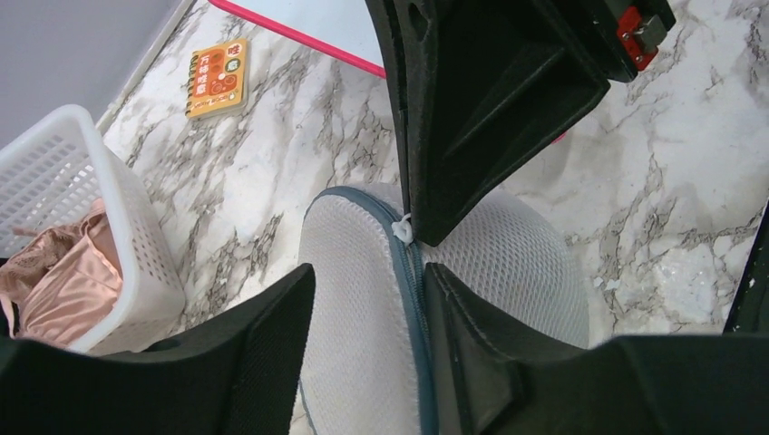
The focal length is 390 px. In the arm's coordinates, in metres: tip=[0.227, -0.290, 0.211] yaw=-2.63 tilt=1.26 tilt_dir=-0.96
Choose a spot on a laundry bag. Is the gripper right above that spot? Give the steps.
Laundry bag: at (361, 285)
Going straight down, the gripper lands at: (378, 278)
Gap right in the picture ≈ -0.013 m
Gap up in the picture ≈ 0.002 m
Picture right, in the arm's axes = (cos(yaw), sin(yaw)) = (cos(-2.63), sin(-2.63)) = (-0.872, -0.490)
Picture up, in the arm's axes = (-sin(yaw), cos(yaw)) = (0.490, -0.872)
Move = gap right × picture right + gap up × picture up = -0.013 × (-0.872, -0.490) + 0.002 × (0.490, -0.872) = (0.012, 0.005) m
New position = tip + move = (0.227, -0.290) + (0.012, 0.005) = (0.239, -0.285) m
Distance to move = √(0.012² + 0.005²) = 0.013 m
Lined up (within 0.02 m)? 0.013 < 0.02, so yes
